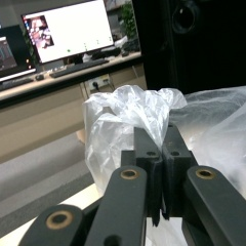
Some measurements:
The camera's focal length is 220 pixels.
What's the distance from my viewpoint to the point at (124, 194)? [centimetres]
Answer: 6.3 centimetres
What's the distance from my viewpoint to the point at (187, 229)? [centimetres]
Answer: 7.2 centimetres
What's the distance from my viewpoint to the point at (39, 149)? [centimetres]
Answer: 240.5 centimetres
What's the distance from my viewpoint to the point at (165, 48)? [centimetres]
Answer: 140.4 centimetres
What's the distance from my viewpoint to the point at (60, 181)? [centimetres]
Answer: 179.0 centimetres
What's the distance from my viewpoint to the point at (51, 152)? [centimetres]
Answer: 228.6 centimetres
